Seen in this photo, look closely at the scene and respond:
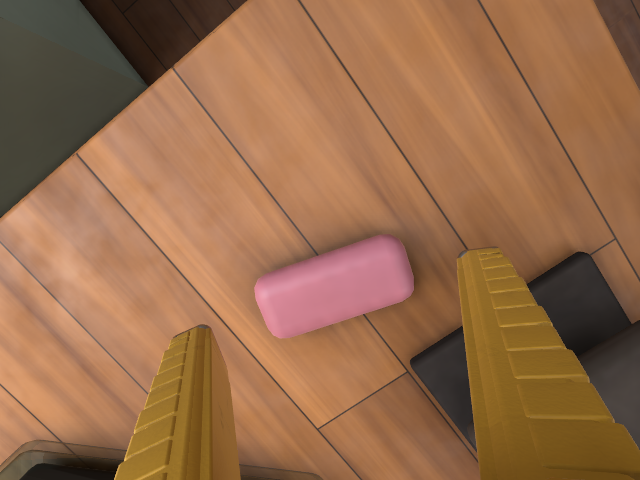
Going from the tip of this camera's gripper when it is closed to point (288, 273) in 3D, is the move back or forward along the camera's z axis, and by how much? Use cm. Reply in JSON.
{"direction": "forward", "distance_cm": 5.8}

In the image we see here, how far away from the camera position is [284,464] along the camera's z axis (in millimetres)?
281

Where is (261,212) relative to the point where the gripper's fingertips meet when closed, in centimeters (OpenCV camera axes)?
(-5.0, -5.6, 7.2)

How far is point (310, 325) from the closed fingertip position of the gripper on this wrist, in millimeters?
66

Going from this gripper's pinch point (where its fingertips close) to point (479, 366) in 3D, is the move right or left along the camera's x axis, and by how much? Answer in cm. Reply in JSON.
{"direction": "right", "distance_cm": 3.1}

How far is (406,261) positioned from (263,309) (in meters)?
0.102

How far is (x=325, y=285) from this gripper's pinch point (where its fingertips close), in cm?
5.4

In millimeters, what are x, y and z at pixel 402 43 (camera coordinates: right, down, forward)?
(53, -126, 212)

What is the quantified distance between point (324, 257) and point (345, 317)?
0.044 meters

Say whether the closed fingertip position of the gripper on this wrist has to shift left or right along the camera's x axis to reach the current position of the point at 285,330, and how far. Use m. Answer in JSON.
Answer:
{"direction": "left", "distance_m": 0.032}

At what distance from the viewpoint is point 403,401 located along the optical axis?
26.8cm

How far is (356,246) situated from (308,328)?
6.5 cm

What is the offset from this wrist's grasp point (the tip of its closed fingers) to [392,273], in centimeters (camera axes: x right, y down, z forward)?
(3.9, -1.5, 5.1)

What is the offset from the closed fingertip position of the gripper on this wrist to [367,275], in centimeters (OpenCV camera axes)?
(2.3, -1.3, 5.2)

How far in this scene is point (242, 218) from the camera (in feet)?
0.777

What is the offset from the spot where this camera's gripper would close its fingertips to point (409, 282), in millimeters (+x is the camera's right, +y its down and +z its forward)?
(51, -8, 56)

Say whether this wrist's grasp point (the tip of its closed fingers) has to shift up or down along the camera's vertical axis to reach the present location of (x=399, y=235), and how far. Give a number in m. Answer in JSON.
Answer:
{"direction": "up", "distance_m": 0.040}

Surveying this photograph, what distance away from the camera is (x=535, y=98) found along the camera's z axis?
0.219 m

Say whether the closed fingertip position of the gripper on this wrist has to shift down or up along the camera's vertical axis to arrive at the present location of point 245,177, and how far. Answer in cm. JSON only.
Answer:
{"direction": "up", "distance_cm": 8.0}

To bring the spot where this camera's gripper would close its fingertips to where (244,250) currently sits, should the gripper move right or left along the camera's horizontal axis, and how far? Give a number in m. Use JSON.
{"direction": "left", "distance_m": 0.064}
